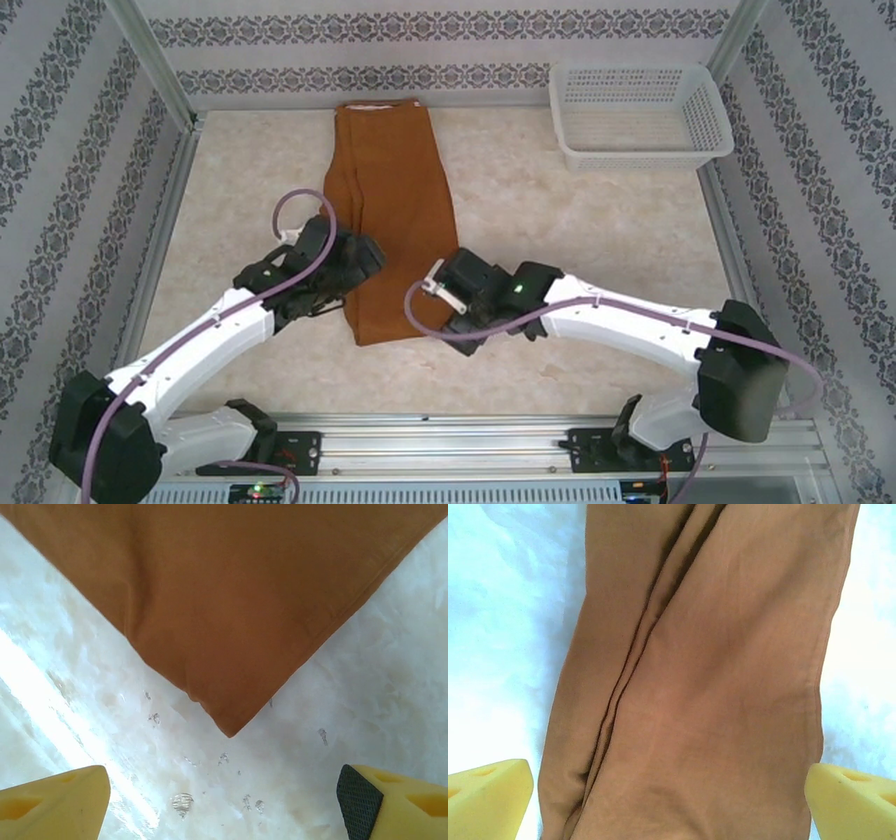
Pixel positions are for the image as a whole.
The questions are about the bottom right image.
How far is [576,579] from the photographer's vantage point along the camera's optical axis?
0.20 metres

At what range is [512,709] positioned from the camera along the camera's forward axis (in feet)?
0.58

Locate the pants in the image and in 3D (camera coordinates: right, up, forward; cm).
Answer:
(714, 679), at (4.0, -0.4, 23.7)

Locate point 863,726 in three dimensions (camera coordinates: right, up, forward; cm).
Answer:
(25.2, -6.7, 35.1)

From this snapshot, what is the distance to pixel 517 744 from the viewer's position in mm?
178

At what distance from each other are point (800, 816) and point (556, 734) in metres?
0.22

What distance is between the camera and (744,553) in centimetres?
24.8

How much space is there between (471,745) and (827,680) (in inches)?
13.57

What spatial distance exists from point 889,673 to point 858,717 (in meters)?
0.09

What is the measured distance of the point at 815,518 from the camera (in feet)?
0.92

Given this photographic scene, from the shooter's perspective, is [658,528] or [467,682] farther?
[658,528]

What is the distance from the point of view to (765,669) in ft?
0.83

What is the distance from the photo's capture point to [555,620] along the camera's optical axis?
0.19m

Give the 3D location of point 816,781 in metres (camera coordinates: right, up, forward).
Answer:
(0.049, -0.035, 0.089)

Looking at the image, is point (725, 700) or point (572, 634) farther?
point (725, 700)

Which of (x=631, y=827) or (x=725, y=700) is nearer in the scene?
(x=631, y=827)

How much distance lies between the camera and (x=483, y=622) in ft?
0.56

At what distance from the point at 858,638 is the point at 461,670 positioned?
0.41 m
